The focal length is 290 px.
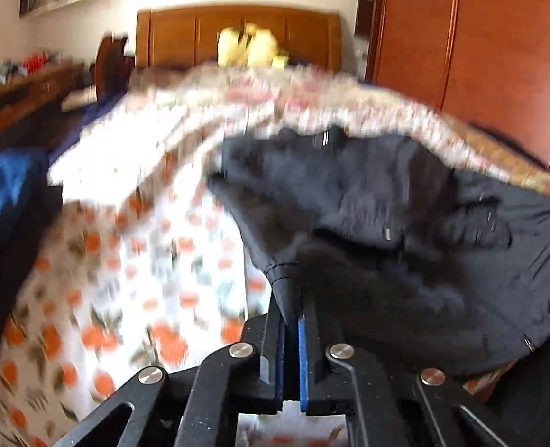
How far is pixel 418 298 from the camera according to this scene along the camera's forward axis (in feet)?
0.781

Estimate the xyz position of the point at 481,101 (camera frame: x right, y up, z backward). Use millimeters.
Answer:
(839, 503, -906)

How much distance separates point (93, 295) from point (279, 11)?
2045mm

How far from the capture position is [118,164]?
0.553 m

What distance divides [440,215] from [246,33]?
5.369 feet

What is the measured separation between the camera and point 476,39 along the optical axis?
829mm

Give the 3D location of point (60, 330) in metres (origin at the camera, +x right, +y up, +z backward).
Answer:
(-0.215, -0.106, -0.220)

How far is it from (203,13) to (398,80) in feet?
4.290

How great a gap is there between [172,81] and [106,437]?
5.286ft

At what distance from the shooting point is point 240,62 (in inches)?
61.13

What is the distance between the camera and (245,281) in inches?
12.04

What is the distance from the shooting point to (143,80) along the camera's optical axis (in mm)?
1309

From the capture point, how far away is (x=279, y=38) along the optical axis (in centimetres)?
170.0

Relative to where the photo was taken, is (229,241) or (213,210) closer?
(229,241)

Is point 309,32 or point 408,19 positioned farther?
point 309,32

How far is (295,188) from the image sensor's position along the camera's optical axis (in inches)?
16.19

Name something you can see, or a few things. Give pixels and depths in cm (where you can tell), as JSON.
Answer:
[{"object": "large black jacket", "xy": [394, 207]}, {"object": "wooden headboard", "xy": [186, 31], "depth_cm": 153.8}, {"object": "wooden wardrobe", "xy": [489, 22], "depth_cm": 72.6}, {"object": "yellow plush toy", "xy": [248, 45], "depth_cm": 151.0}]
